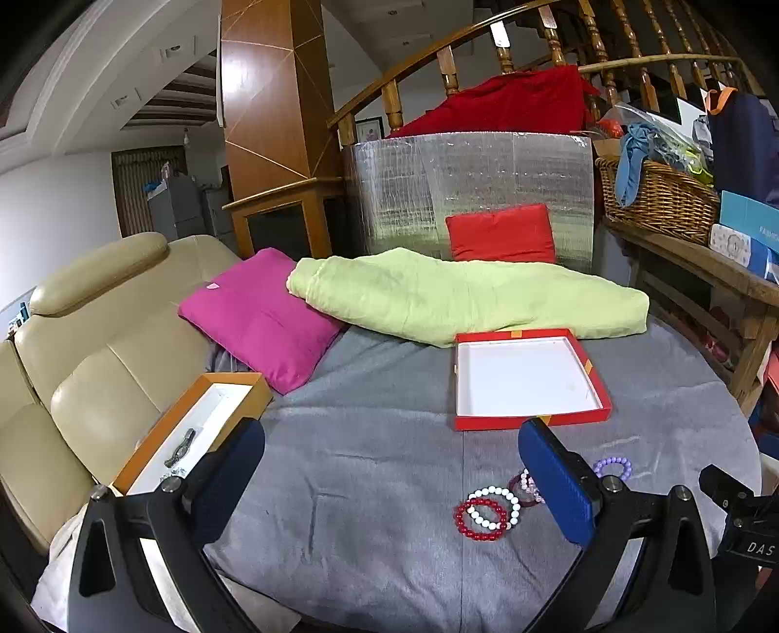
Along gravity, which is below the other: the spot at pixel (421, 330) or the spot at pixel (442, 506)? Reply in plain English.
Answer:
The one that's lower is the spot at pixel (442, 506).
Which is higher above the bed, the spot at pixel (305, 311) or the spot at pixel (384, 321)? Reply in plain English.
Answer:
The one that's higher is the spot at pixel (305, 311).
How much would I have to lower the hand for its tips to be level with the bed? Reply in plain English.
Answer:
The fingertips are 8.7 inches off the bed.
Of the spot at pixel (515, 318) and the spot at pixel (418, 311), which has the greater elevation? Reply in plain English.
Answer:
The one that's higher is the spot at pixel (418, 311).
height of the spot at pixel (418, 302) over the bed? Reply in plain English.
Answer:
The spot at pixel (418, 302) is 3.2 inches above the bed.
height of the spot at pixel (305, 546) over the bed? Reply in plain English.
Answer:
Relative to the bed, the height of the spot at pixel (305, 546) is 0.0 inches.
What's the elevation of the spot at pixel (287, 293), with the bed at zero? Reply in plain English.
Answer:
The spot at pixel (287, 293) is 5.0 inches above the bed.
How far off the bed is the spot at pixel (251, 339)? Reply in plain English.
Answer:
Measured up from the bed, the spot at pixel (251, 339) is at 3.3 inches.
